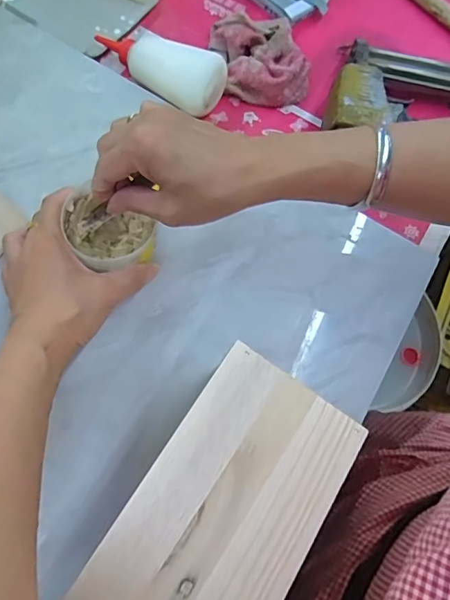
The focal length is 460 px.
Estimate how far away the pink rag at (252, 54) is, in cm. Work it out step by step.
Endpoints: (209, 48), (300, 48)
Actual span ≈ 10.1 cm
Apparent span = 300 − 209 = 91 px
Depth = focal length × actual span / apparent span = 460 × 10.1 / 91 = 51.1 cm
